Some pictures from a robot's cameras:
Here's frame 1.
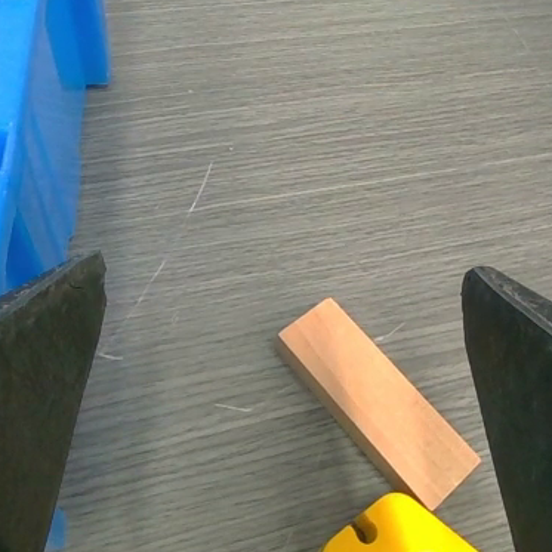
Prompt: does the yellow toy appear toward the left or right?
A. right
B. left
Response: A

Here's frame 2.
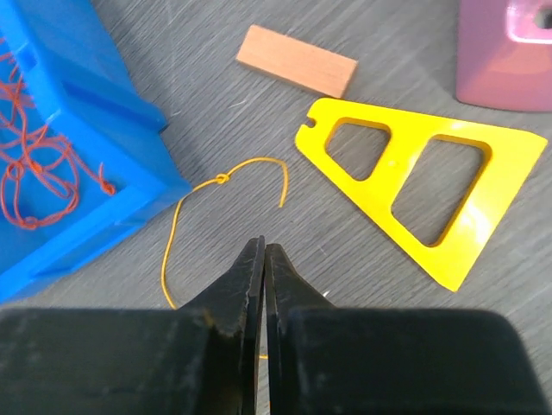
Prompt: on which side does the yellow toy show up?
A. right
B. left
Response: A

